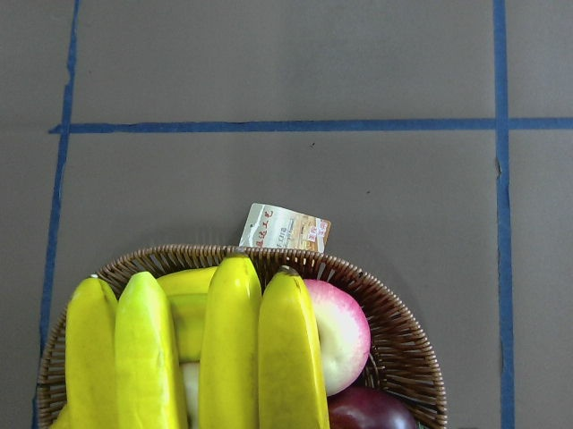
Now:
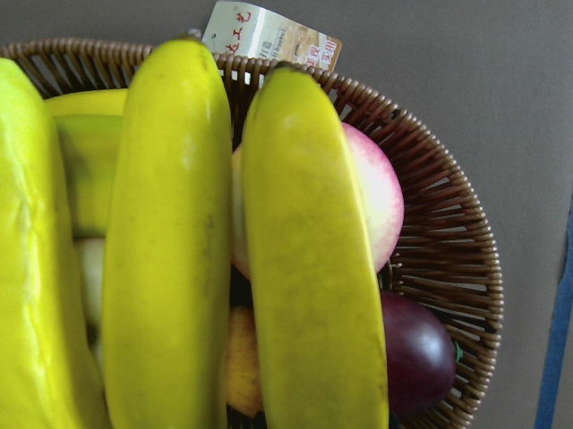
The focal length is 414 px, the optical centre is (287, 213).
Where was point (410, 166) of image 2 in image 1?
[376, 304]
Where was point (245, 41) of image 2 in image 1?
[270, 228]
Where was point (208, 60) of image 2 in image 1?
[248, 267]
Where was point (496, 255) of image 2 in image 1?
[435, 360]
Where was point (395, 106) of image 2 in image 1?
[360, 270]
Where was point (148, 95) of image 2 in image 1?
[219, 291]
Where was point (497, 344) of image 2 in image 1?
[445, 422]
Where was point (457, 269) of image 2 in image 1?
[415, 370]
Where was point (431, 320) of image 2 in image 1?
[398, 407]
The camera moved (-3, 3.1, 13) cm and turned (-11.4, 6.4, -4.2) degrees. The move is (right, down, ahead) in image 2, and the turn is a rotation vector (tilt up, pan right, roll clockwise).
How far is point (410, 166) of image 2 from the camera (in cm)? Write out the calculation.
Same point in image 1: (376, 304)
Lens distortion: small
With the camera's turn undone = (376, 304) rotated by (11.4, -6.4, 4.2) degrees = (323, 224)
Shift in x = 323 − 410 = -87 px
Pixels from centre = 323 − 287 = 36 px
Depth = (focal length × move right − pixels from centre × move ahead) / shift = (414 × (-3) − 36 × 13) / (-87) = (-1242 − 468) / (-87) = -1710 / (-87) = 19.7 cm
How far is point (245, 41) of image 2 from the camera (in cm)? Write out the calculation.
Same point in image 1: (270, 228)
Lens distortion: small
With the camera's turn undone = (270, 228) rotated by (11.4, -6.4, 4.2) degrees = (225, 142)
Shift in y = 142 − 41 = 101 px
Pixels from centre = 142 − 213 = -71 px
Depth = (focal length × move down − pixels from centre × move ahead) / shift = (414 × 3.1 − (-71) × 13) / 101 = (1283.4 − (-923)) / 101 = 2206.4 / 101 = 21.8 cm
